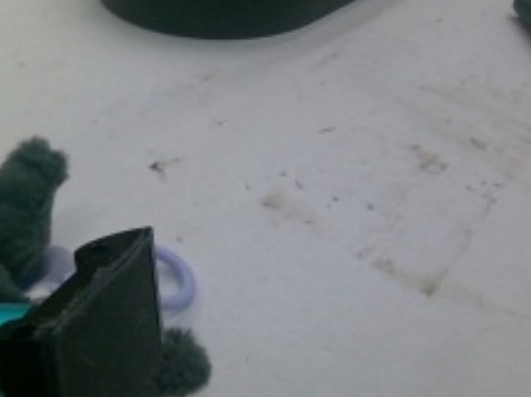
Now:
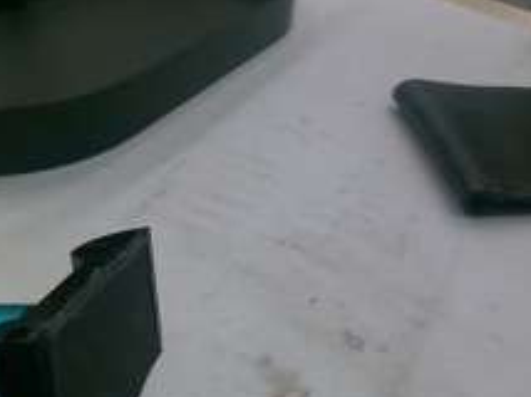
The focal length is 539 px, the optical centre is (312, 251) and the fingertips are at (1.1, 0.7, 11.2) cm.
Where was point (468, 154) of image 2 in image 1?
out of view
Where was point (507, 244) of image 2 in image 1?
out of view
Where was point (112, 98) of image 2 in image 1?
out of view
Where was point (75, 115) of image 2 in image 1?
out of view
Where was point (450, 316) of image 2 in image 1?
out of view
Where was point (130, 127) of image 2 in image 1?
[309, 14]
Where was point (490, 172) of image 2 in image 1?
out of view
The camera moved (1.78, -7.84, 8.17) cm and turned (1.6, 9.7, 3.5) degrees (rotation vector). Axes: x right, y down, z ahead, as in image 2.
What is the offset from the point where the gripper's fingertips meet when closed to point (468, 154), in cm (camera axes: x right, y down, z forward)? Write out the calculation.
Match in image 1: out of view, so can't triangulate
Estimated depth: about 26.0 cm
Right of the camera = (x - centre x) * depth / focal length = (468 - 312) * 26.0 / 539 = 7.5 cm
Down from the camera = (y - centre y) * depth / focal length = (154 - 251) * 26.0 / 539 = -4.7 cm
From the fingertips = (right, down, depth) - fingertips = (7.5, -4.7, 26.0) - (1.1, 0.7, 11.2) = (6.4, -5.4, 14.8) cm
Between the fingers? no
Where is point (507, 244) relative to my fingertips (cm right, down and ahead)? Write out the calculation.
Match in image 1: out of view, so can't triangulate
Estimated depth: about 24.3 cm
Right of the camera = (x - centre x) * depth / focal length = (507 - 312) * 24.3 / 539 = 8.8 cm
Down from the camera = (y - centre y) * depth / focal length = (244 - 251) * 24.3 / 539 = -0.3 cm
From the fingertips = (right, down, depth) - fingertips = (8.8, -0.3, 24.3) - (1.1, 0.7, 11.2) = (7.7, -1.0, 13.1) cm
Between the fingers? no
